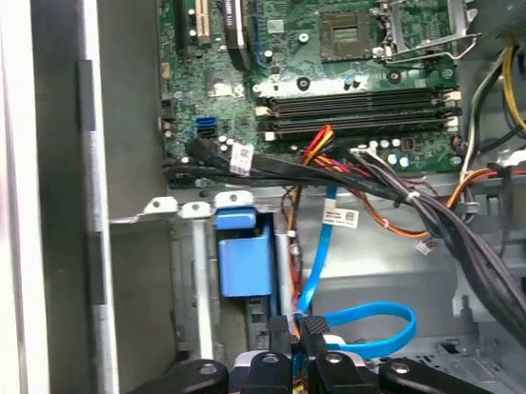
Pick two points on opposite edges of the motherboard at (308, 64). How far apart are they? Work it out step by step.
True size ≈ 24.3 cm
Opposite edges: (161, 64), (454, 64)
Size in the image = 454 − 161 = 293 px
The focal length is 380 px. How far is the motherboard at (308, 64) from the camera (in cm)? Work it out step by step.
Depth = focal length × true size ÷ size in the image = 380 × 24.3 ÷ 293 = 31.5 cm
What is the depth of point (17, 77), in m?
0.35
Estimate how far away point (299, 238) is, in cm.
32.4
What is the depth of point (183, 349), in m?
0.33
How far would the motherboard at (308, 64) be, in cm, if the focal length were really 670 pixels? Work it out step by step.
Depth = focal length × true size ÷ size in the image = 670 × 24.3 ÷ 293 = 55.6 cm
